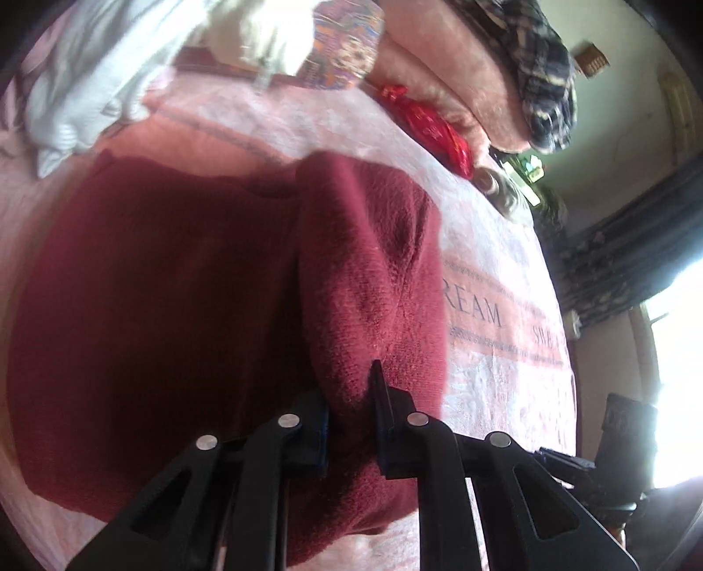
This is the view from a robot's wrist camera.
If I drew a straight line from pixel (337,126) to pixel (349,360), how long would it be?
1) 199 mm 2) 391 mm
2) 391 mm
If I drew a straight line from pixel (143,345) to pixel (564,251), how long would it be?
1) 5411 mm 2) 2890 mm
2) 2890 mm
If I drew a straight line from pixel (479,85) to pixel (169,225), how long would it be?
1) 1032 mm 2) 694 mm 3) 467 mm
2) 694 mm
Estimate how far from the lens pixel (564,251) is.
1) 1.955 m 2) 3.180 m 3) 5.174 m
1) 1.955 m
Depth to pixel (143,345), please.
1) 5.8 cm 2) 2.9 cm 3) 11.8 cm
3) 11.8 cm
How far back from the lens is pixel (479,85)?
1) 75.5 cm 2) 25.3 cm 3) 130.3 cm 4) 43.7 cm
4) 43.7 cm
